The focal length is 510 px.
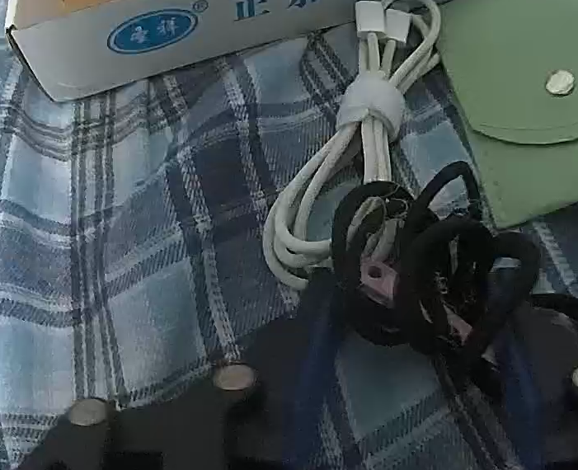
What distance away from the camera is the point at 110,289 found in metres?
0.136

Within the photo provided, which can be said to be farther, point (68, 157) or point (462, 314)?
point (68, 157)

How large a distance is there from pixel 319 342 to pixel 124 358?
0.060 meters

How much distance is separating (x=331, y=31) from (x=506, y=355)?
0.132 metres

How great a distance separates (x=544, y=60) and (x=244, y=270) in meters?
0.112

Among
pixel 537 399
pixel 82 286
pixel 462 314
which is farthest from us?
pixel 82 286

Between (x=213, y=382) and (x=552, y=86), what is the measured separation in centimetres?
12.6

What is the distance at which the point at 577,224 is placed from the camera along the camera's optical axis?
0.131 metres

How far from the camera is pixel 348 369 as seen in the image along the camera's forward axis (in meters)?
0.122

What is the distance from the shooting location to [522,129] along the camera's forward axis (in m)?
0.135

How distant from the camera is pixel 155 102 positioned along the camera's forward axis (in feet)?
0.547

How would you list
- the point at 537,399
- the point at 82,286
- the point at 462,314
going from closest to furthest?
1. the point at 537,399
2. the point at 462,314
3. the point at 82,286

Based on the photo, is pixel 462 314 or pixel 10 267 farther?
pixel 10 267

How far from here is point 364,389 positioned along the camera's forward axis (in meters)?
0.119

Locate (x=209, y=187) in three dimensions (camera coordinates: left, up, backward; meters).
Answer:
(0.023, 0.013, -0.145)

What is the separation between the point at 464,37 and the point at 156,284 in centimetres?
12.7

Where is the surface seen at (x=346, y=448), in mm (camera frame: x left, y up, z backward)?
(-11, -51, -113)

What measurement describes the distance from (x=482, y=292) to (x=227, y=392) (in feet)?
0.207

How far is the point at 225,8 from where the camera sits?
0.500 feet

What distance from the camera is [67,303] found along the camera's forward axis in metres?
0.136

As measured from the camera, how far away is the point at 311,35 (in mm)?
172

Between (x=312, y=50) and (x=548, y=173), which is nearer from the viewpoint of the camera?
(x=548, y=173)

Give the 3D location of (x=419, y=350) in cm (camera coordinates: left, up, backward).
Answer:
(-2.8, -2.7, -11.1)
